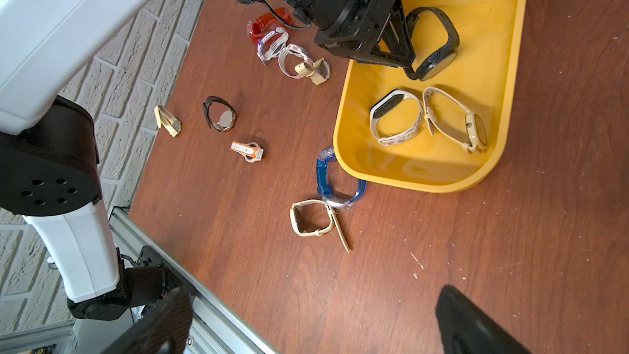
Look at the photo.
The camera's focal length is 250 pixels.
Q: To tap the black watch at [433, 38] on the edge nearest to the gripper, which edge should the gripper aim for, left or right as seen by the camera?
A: left
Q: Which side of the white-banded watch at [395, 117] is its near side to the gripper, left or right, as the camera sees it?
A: left
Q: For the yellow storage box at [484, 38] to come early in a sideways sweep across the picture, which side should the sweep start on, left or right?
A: right
